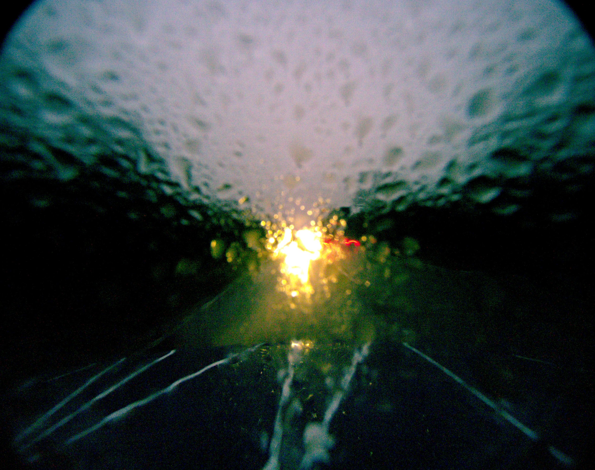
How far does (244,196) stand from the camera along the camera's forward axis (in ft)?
96.7

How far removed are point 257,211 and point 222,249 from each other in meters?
11.2

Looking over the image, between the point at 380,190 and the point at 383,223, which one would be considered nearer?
the point at 383,223

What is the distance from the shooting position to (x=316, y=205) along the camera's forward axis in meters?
17.9

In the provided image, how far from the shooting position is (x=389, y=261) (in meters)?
11.6

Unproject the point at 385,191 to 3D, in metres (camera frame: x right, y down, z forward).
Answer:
(13.51, -7.20, 32.56)

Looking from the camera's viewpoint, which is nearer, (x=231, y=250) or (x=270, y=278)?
(x=270, y=278)

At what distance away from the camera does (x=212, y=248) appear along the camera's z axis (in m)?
16.6

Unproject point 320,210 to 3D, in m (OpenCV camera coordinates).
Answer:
(1.88, -2.31, 18.02)

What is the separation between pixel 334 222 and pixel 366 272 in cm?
955

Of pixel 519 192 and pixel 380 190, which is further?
pixel 380 190

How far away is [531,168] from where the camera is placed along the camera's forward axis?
36.6 feet

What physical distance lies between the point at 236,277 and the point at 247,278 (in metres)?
0.52

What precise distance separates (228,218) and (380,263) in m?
19.0

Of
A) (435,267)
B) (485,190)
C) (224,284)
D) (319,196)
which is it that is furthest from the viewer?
(319,196)

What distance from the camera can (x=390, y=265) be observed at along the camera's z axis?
10.3 meters

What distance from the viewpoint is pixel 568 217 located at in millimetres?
7753

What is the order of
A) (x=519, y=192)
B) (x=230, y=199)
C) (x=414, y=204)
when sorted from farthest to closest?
(x=230, y=199) → (x=414, y=204) → (x=519, y=192)

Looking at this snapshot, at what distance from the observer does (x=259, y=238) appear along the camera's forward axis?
3393 centimetres

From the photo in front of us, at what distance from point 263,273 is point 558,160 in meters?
15.5

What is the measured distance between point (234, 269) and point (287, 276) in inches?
131

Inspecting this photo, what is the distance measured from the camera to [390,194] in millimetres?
30350

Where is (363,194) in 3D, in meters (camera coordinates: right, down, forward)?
(10.84, -7.12, 34.99)
